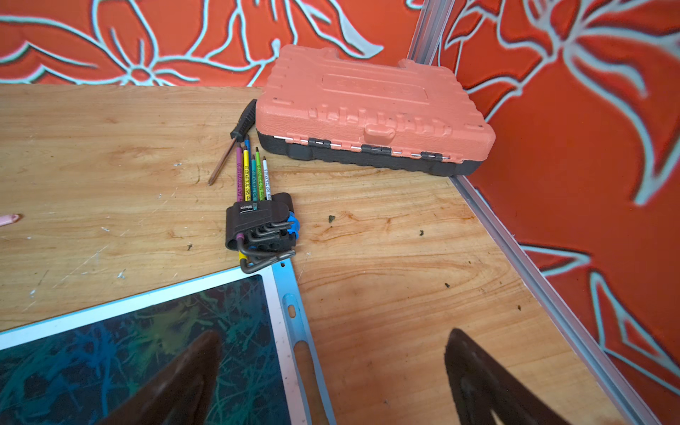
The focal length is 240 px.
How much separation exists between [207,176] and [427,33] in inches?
16.29

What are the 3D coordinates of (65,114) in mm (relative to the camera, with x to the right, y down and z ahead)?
(-348, -114, 308)

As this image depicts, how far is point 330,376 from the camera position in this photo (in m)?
0.15

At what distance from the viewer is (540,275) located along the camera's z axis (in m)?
0.28

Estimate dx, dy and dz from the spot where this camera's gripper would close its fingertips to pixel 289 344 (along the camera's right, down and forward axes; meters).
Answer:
(-0.030, 0.034, 0.065)

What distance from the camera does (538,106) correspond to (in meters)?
0.27

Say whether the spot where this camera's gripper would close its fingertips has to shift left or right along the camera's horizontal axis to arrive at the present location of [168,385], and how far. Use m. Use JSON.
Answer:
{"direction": "left", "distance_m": 0.048}

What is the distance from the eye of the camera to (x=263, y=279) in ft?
0.61

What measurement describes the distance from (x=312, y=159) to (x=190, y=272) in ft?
0.51

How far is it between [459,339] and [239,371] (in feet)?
0.43

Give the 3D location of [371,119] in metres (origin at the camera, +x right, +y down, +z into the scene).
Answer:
(0.039, -0.085, 0.244)

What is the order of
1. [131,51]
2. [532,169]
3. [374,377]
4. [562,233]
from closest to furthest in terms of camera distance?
[374,377], [562,233], [532,169], [131,51]

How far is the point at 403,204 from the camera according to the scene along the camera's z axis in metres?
0.26

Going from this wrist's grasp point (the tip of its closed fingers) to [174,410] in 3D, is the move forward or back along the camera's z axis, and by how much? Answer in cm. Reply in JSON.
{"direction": "back", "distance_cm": 2.4}

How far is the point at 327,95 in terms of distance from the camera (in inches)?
10.28

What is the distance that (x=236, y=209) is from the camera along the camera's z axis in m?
0.20

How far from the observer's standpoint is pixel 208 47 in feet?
1.19

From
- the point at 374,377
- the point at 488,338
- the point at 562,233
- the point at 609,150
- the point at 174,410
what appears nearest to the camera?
the point at 174,410

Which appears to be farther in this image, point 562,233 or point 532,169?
point 532,169

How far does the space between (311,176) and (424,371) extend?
0.20 m

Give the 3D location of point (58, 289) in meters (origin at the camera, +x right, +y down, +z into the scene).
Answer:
(-0.195, 0.053, 0.168)

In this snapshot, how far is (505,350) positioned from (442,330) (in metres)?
0.05

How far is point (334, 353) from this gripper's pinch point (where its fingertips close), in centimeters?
7.7

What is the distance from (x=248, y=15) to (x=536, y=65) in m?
0.38

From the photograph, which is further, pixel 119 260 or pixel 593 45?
pixel 593 45

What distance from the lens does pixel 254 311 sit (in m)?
0.17

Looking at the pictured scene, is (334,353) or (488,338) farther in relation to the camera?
(488,338)
